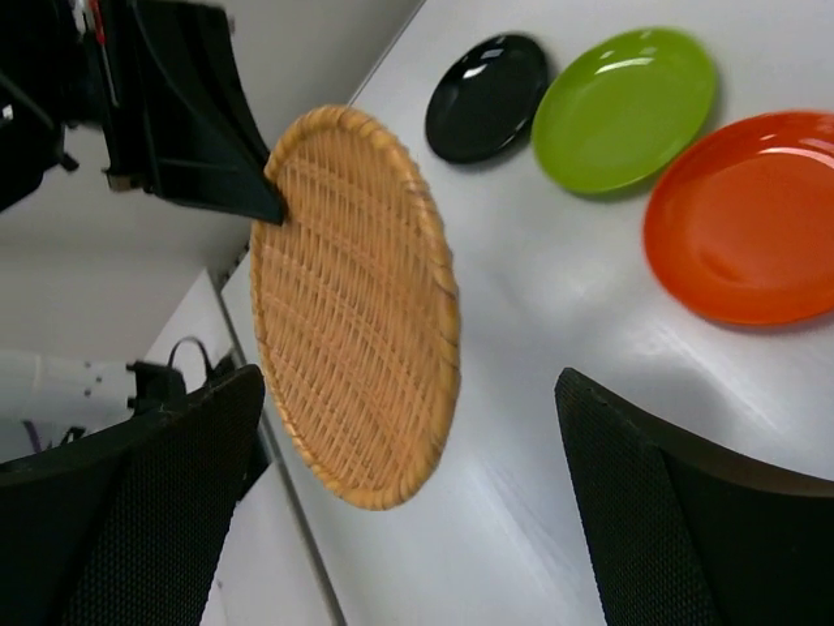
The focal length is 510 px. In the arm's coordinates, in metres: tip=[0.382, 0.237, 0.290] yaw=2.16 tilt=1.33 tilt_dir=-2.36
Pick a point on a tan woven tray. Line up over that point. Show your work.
Tan woven tray: at (355, 290)
Going straight down, the gripper lands at: (464, 394)
Error right in the picture: about -0.062 m
Error up in the picture: about 0.057 m
Picture right, in the arm's axes = (cos(yaw), sin(yaw)) = (cos(2.16), sin(2.16)) = (-0.556, 0.831)
Picture up, in the arm's axes = (-sin(yaw), cos(yaw)) = (-0.831, -0.556)
Move = error right * picture right + error up * picture up = -0.062 * (-0.556, 0.831) + 0.057 * (-0.831, -0.556) = (-0.013, -0.083) m
Goal = tip + move = (0.382, 0.237) + (-0.013, -0.083) = (0.369, 0.154) m
Length of the move = sqrt((-0.013)^2 + (-0.083)^2) = 0.084 m
Lined up already (within 0.02 m)? 0.084 >= 0.02, so no
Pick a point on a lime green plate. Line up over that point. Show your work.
Lime green plate: at (630, 103)
Going straight down, the gripper lands at: (464, 394)
Error right in the picture: about 0.026 m
Error up in the picture: about 0.286 m
Picture right, in the arm's axes = (cos(yaw), sin(yaw)) = (cos(2.16), sin(2.16)) = (-0.556, 0.831)
Picture up, in the arm's axes = (-sin(yaw), cos(yaw)) = (-0.831, -0.556)
Move = error right * picture right + error up * picture up = 0.026 * (-0.556, 0.831) + 0.286 * (-0.831, -0.556) = (-0.252, -0.137) m
Goal = tip + move = (0.382, 0.237) + (-0.252, -0.137) = (0.130, 0.100) m
Length of the move = sqrt((-0.252)^2 + (-0.137)^2) = 0.287 m
Lined up already (within 0.02 m)? 0.287 >= 0.02, so no
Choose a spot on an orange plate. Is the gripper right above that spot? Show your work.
Orange plate: at (739, 215)
Going straight down, the gripper lands at: (464, 394)
Error right in the picture: about 0.081 m
Error up in the picture: about 0.157 m
Picture right, in the arm's axes = (cos(yaw), sin(yaw)) = (cos(2.16), sin(2.16)) = (-0.556, 0.831)
Picture up, in the arm's axes = (-sin(yaw), cos(yaw)) = (-0.831, -0.556)
Move = error right * picture right + error up * picture up = 0.081 * (-0.556, 0.831) + 0.157 * (-0.831, -0.556) = (-0.176, -0.020) m
Goal = tip + move = (0.382, 0.237) + (-0.176, -0.020) = (0.206, 0.217) m
Length of the move = sqrt((-0.176)^2 + (-0.020)^2) = 0.177 m
Lined up (within 0.02 m)? 0.177 >= 0.02, so no
